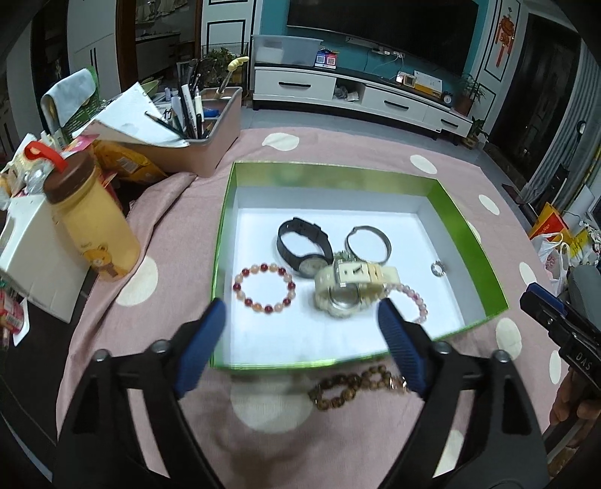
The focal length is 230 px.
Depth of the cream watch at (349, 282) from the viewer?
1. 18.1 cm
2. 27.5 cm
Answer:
1
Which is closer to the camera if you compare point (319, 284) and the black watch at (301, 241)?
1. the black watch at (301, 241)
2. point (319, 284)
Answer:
2
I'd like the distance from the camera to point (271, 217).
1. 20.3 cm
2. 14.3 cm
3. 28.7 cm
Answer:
3
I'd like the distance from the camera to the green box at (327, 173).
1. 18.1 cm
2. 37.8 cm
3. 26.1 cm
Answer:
3
